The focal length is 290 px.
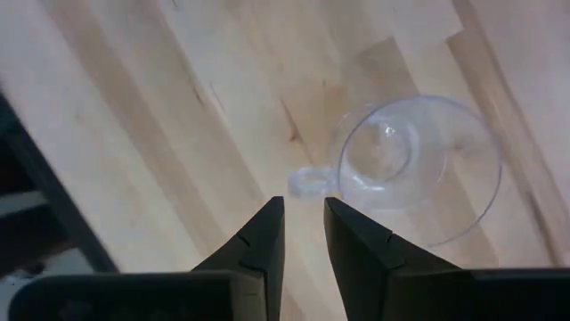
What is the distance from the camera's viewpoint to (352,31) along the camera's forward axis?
7.81 inches

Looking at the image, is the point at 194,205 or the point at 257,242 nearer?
the point at 257,242

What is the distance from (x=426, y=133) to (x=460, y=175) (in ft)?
0.135

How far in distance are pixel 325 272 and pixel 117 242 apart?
172mm

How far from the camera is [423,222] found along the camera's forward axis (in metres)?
0.219

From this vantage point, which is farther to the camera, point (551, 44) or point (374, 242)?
point (551, 44)

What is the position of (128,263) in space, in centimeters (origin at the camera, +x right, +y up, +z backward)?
(-12.9, -8.5, -24.1)

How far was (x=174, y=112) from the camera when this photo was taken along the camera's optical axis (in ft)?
0.709

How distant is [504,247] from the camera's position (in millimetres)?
218

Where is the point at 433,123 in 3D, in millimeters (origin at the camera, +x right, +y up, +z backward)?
(106, 27, -206)

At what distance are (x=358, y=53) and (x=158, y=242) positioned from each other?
0.211 m

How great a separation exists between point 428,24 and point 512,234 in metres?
0.167

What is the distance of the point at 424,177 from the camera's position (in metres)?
0.213

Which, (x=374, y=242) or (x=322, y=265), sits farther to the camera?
(x=322, y=265)

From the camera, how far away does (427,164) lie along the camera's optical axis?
21.1 centimetres

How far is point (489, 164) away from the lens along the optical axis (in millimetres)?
209

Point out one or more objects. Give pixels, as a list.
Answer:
- small clear glass cup (419, 168)

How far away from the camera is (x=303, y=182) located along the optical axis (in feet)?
0.720
